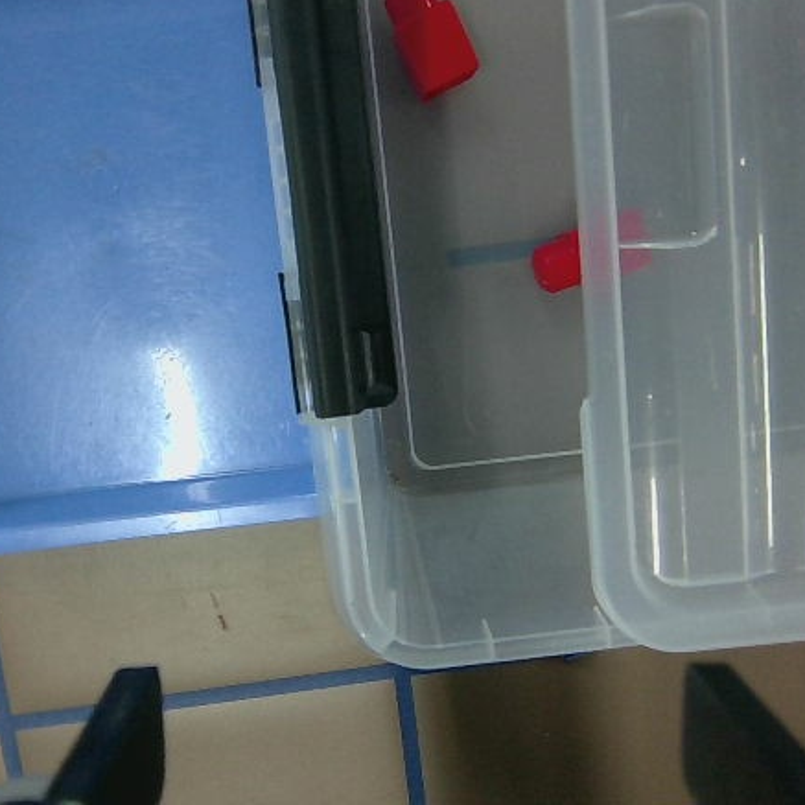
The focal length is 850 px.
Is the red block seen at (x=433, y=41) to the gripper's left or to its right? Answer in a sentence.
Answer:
To line up with the red block seen at (x=433, y=41), the gripper must shift right.
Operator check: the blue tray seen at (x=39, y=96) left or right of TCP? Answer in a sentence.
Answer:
The blue tray seen at (x=39, y=96) is positioned to the gripper's left.
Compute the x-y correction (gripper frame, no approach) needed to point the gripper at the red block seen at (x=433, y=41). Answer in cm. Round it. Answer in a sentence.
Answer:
The in-plane displacement from the gripper axis to the red block seen at (x=433, y=41) amounts to 2 centimetres to the right and 19 centimetres up.
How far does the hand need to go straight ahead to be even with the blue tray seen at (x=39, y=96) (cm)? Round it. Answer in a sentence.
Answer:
Along the gripper's pointing direction, the blue tray seen at (x=39, y=96) lies ahead of the fingertips by 32 centimetres.
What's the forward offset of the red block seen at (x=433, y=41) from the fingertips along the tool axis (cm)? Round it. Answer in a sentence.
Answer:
Depth-wise, along the approach, the red block seen at (x=433, y=41) lies in front of the fingers by 29 centimetres.
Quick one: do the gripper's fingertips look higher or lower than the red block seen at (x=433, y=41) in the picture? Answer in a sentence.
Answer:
In the picture, the gripper's fingertips appear lower than the red block seen at (x=433, y=41).
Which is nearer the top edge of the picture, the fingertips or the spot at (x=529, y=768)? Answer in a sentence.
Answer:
The fingertips are closer to the top edge than the spot at (x=529, y=768).
